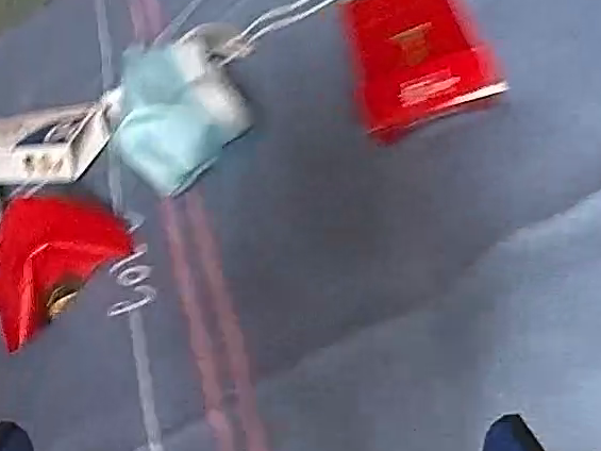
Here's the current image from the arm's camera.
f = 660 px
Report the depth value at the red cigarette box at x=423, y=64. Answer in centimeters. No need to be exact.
27 cm.
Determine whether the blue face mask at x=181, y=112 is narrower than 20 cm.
Yep.
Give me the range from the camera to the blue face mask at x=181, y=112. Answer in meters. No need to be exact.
0.31 m.
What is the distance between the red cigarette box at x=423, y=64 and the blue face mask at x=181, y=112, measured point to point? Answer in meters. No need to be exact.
0.12 m.
